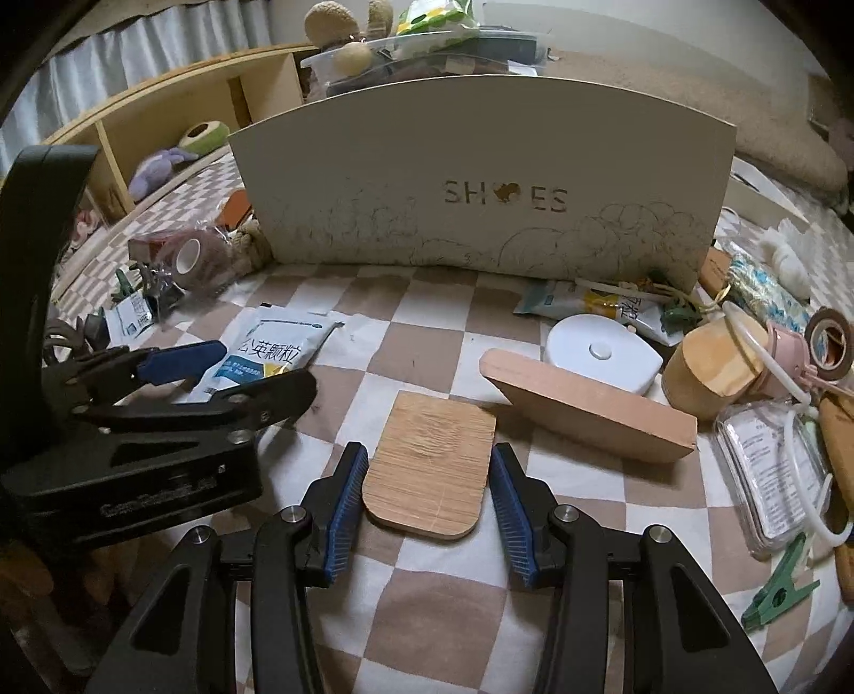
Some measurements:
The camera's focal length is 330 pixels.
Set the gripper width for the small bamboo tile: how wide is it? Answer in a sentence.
The span of the small bamboo tile from edge to edge is 41 mm.
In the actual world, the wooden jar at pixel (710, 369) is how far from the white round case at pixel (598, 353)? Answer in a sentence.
The real-world distance between the wooden jar and the white round case is approximately 56 mm.
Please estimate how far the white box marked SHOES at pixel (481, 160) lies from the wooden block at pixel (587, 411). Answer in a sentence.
The white box marked SHOES and the wooden block are 125 mm apart.
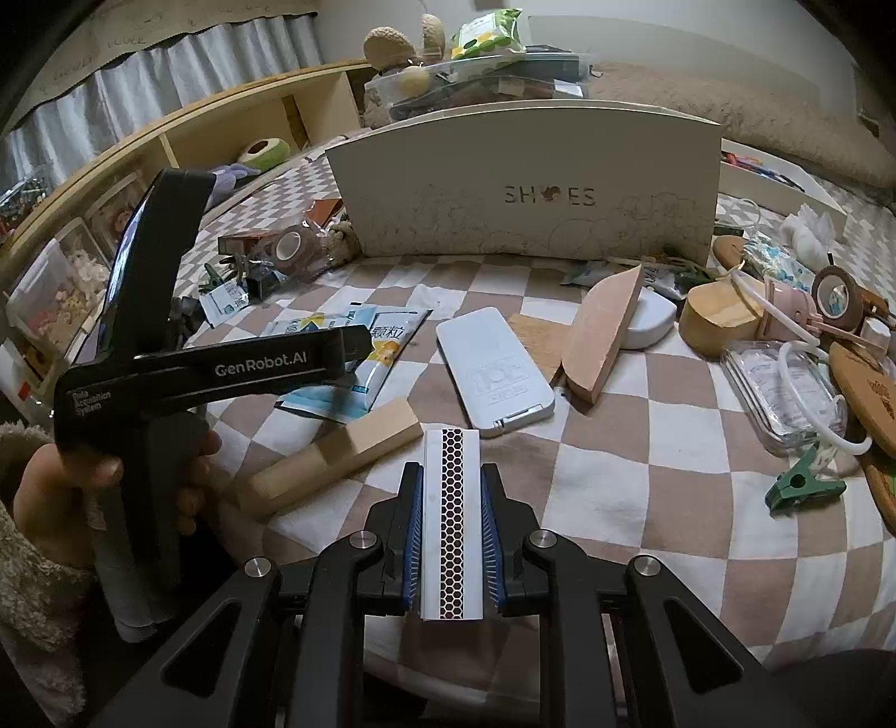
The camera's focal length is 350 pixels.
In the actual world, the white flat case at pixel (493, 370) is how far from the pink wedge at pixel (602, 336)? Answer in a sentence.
The real-world distance between the white flat case and the pink wedge is approximately 57 mm.
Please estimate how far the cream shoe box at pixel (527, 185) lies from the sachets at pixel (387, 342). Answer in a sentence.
The cream shoe box and the sachets are 145 mm apart.
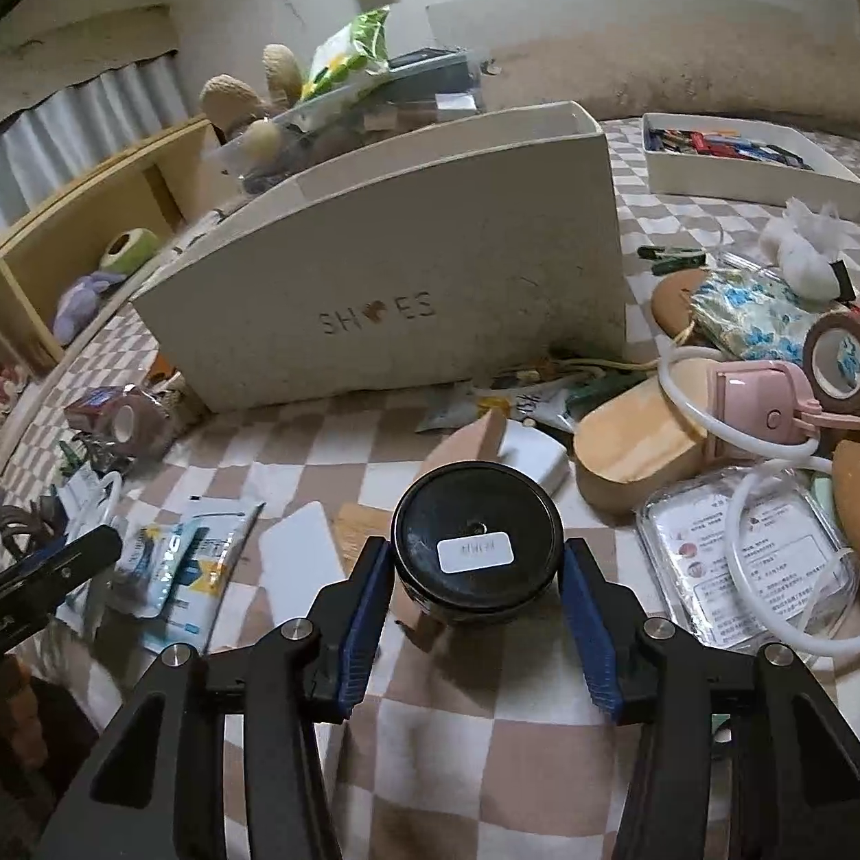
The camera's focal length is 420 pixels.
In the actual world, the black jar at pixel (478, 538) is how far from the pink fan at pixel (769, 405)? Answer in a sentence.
The real-world distance between the black jar and the pink fan is approximately 121 mm.
